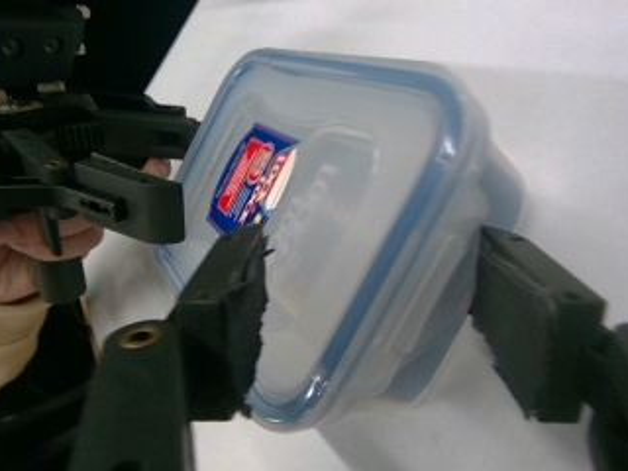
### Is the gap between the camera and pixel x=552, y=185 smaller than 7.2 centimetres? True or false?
False.

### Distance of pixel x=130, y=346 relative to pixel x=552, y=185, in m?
Somewhere around 0.116 metres.

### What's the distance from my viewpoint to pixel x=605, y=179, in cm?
The camera is 11.1 centimetres from pixel x=605, y=179.

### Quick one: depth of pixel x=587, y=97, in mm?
That's 123 millimetres.

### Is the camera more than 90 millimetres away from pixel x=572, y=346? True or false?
False.

